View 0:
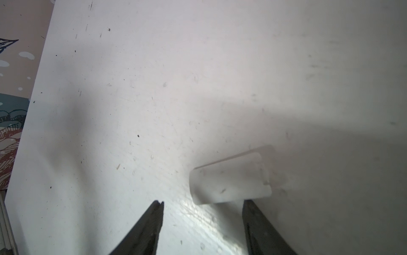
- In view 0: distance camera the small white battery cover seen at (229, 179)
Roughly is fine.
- 10 cm or so.
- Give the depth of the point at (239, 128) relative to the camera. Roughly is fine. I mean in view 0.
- 11 cm or so.
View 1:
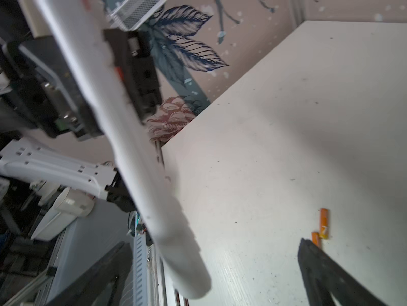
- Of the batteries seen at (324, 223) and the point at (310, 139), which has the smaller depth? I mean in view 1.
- Going with the batteries seen at (324, 223).
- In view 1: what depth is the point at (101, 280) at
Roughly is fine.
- It's roughly 7 cm from the lens.
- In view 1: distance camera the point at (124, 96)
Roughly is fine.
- 9 cm or so.
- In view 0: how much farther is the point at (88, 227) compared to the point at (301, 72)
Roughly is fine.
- by 9 cm
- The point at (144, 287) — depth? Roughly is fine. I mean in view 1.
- Somewhere near 39 cm.
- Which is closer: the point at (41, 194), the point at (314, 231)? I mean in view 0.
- Closer: the point at (314, 231)
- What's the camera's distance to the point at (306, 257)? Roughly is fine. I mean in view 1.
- Close to 8 cm.
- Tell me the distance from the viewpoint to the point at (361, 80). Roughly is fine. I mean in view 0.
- The camera is 8 cm from the point at (361, 80).
